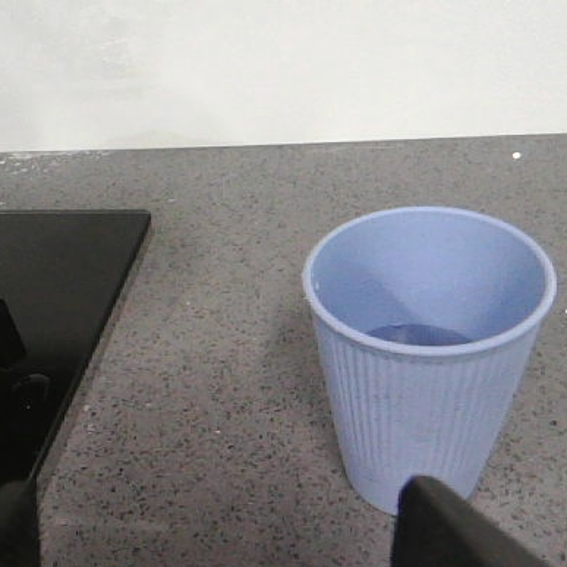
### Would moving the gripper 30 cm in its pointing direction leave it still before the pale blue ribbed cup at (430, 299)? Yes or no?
no

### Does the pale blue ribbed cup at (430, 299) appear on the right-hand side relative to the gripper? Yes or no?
yes

